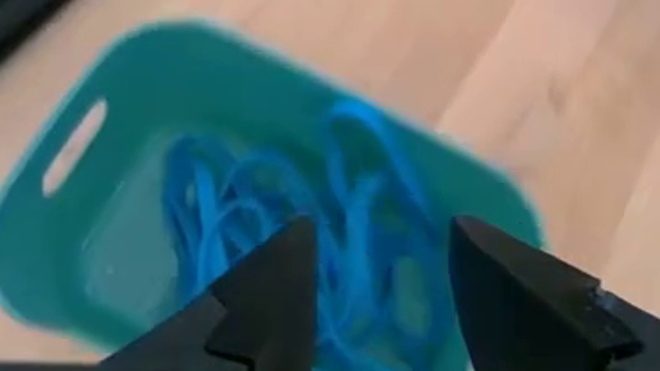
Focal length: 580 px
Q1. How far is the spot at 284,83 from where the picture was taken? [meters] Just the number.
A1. 0.193

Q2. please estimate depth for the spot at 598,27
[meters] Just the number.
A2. 0.296

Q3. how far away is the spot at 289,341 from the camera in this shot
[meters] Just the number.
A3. 0.076

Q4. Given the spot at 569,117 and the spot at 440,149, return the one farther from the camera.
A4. spot at 569,117

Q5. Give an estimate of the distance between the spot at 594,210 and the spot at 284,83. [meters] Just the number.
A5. 0.159

